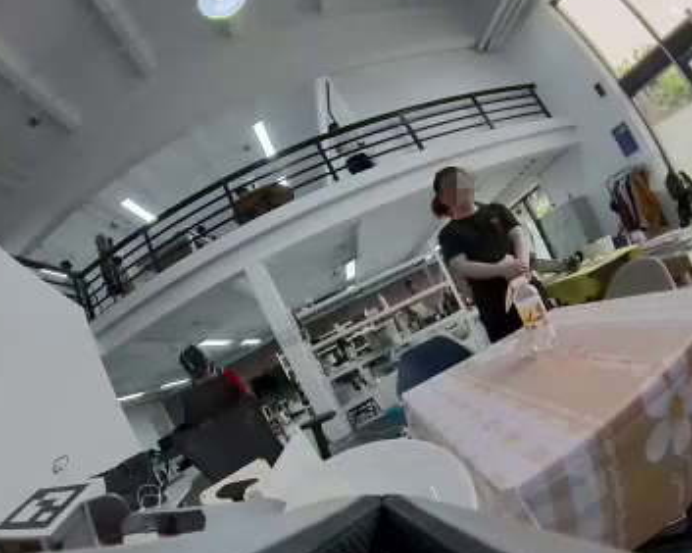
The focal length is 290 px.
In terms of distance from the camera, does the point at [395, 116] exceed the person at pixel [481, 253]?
Yes.
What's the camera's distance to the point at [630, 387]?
Around 0.9 ft.
